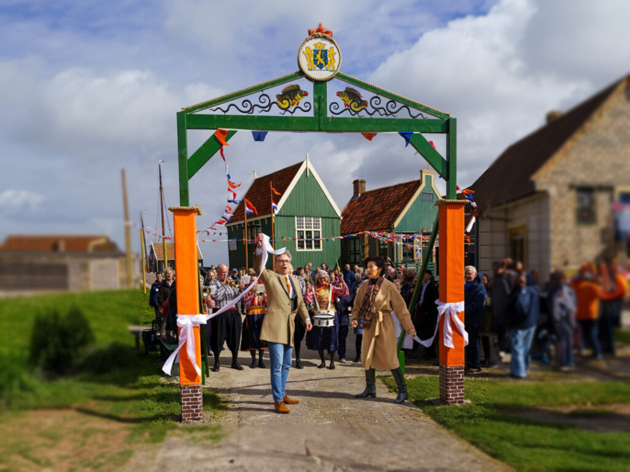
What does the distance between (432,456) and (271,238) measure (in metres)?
9.30

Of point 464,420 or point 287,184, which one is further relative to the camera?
point 287,184

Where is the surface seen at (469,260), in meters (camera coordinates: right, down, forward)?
(2.18, 0.34, 6.76)

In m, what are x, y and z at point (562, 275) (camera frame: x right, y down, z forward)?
(1.05, 0.17, 2.04)

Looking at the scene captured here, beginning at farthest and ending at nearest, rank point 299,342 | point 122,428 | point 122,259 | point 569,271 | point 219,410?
point 299,342 → point 219,410 → point 122,428 → point 122,259 → point 569,271

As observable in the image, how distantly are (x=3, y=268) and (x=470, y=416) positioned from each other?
15.7 feet

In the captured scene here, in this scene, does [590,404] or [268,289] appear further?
[268,289]

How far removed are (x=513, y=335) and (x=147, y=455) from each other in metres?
3.57

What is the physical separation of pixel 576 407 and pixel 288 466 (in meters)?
2.62

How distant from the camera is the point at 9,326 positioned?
3.36 meters

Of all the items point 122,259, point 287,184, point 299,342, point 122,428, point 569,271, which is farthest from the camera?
point 287,184

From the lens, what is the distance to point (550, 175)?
2.10 metres

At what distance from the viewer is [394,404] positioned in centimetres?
608

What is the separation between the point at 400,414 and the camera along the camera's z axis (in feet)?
18.5

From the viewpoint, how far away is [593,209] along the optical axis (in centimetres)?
200

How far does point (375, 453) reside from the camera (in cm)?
439

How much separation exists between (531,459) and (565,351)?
248 centimetres

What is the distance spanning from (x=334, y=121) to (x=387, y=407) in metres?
3.56

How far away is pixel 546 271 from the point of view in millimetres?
2086

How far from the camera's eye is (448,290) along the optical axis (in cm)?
580

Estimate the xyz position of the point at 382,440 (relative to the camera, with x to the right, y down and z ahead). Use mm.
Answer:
(672, 2029, 4734)

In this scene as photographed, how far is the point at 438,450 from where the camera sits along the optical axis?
14.6ft
